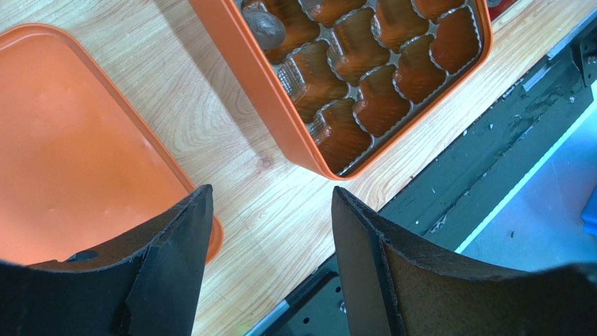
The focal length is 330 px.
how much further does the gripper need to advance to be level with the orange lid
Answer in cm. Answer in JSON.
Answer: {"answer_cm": 3.9}
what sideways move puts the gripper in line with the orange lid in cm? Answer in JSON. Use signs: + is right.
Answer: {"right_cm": -12.9}
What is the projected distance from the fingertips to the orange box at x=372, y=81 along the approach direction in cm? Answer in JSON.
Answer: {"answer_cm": 12.9}
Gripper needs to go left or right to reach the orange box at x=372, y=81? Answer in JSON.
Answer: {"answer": "right"}
